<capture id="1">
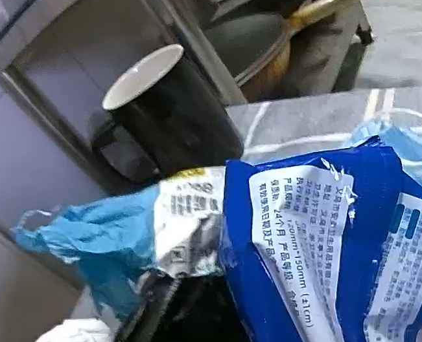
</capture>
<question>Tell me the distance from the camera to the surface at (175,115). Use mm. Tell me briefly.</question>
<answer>315 mm from the camera.</answer>
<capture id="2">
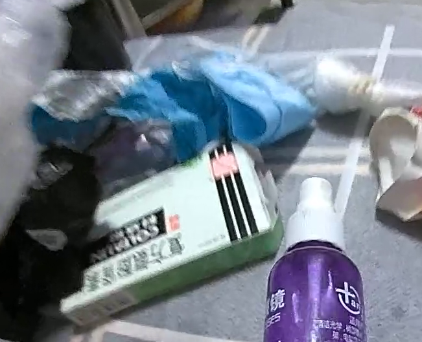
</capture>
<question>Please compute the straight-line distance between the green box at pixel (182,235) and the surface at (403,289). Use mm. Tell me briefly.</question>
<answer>Just about 112 mm.</answer>
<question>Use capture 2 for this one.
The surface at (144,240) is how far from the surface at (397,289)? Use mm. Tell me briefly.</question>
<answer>Estimated: 131 mm.</answer>
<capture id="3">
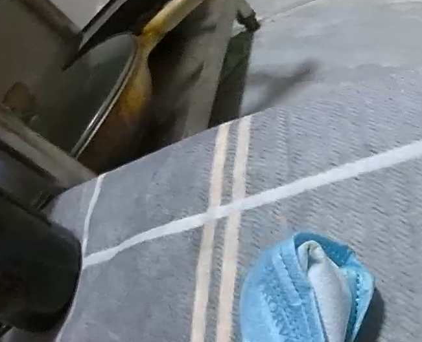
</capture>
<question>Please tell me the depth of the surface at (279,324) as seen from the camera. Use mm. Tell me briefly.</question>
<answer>Maybe 116 mm.</answer>
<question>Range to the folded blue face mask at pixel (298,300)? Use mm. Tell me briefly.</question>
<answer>Approximately 113 mm.</answer>
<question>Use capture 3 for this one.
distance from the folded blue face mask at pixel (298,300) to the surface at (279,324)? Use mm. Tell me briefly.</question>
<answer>Looks like 10 mm.</answer>
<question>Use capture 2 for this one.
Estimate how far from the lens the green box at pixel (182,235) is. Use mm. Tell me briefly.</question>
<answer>Close to 203 mm.</answer>
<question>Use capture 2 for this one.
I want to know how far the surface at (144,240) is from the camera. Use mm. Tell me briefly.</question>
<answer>210 mm.</answer>
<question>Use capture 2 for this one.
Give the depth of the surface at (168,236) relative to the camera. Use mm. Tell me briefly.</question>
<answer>The camera is 206 mm from the surface at (168,236).</answer>
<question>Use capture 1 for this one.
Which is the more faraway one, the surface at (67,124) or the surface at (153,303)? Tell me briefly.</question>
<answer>The surface at (67,124) lies farther out.</answer>
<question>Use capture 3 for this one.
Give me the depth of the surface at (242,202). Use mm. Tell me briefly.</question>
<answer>Close to 193 mm.</answer>
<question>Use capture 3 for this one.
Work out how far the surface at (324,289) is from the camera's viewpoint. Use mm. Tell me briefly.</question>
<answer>110 mm, roughly.</answer>
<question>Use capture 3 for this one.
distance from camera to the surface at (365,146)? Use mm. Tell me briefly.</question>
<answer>It's roughly 166 mm from the lens.</answer>
